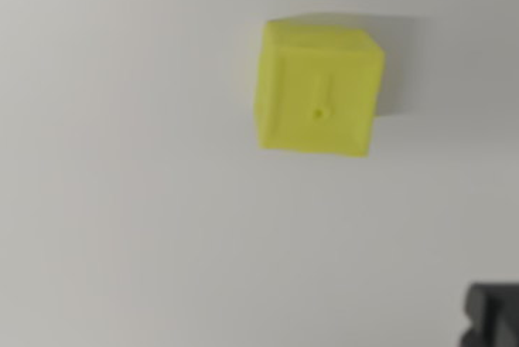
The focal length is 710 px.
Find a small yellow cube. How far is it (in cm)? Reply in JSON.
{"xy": [320, 71], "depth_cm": 34.9}
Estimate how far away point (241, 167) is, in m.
0.420
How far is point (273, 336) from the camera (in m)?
0.458
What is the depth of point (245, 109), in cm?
40.8
